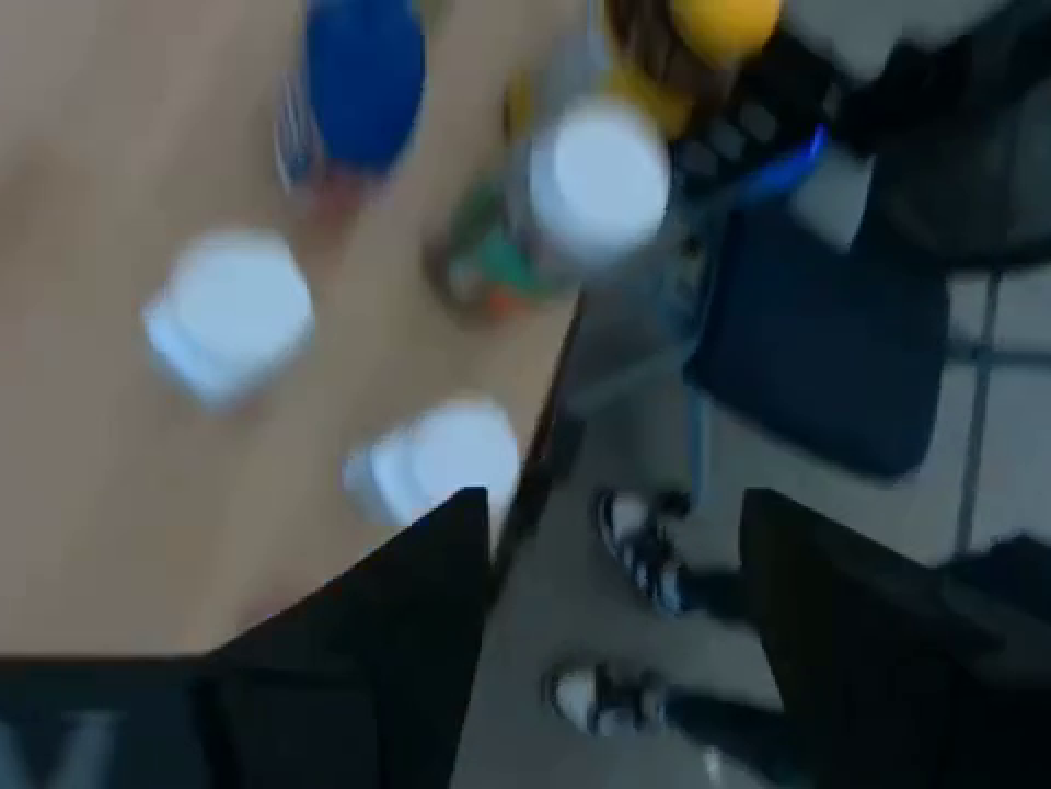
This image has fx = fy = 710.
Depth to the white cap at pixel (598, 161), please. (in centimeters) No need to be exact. Its depth is about 25 cm.
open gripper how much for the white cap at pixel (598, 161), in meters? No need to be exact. Roughly 0.05 m.
